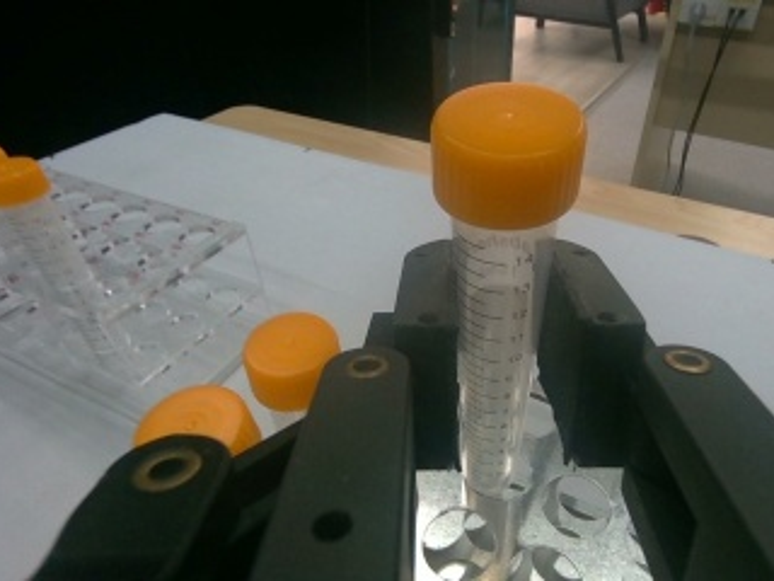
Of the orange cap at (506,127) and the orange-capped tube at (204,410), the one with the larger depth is the orange-capped tube.
